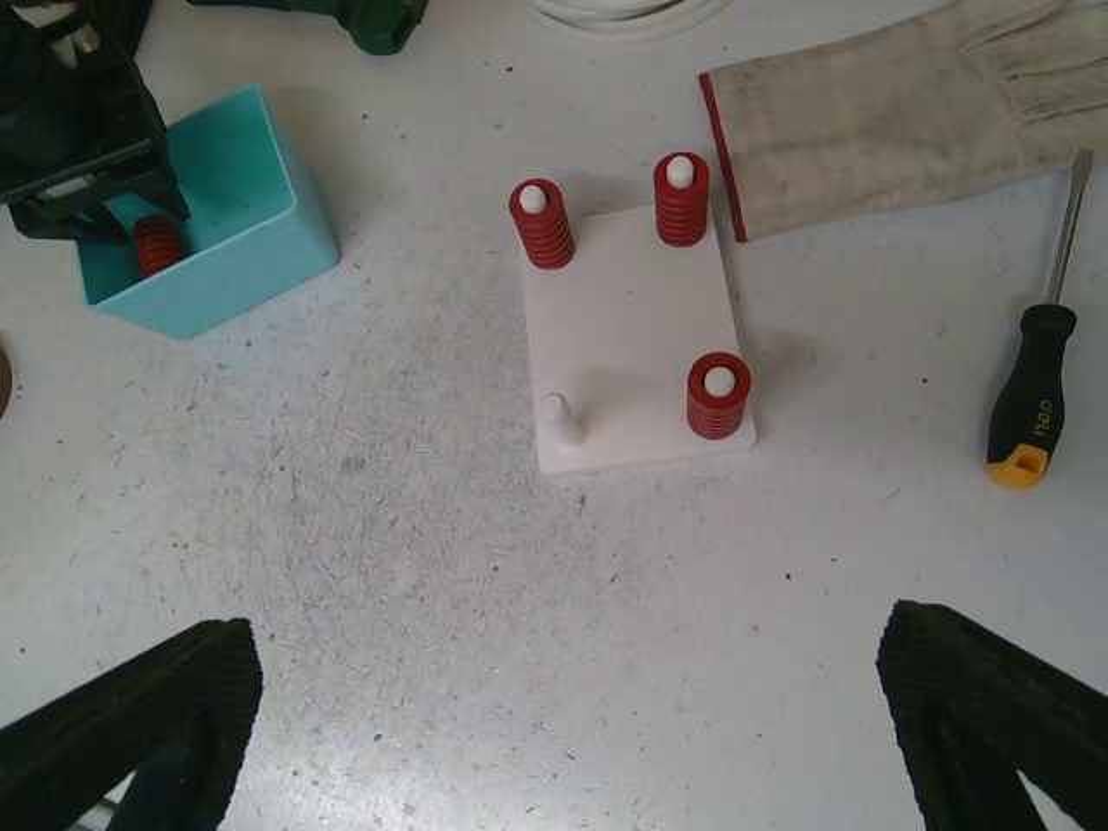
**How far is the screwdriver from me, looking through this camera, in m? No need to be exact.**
0.33 m

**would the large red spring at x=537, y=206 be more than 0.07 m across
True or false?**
false

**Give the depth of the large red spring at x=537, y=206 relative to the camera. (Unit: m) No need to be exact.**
0.36 m

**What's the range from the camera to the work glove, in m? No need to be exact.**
0.39 m

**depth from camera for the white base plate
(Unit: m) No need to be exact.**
0.40 m

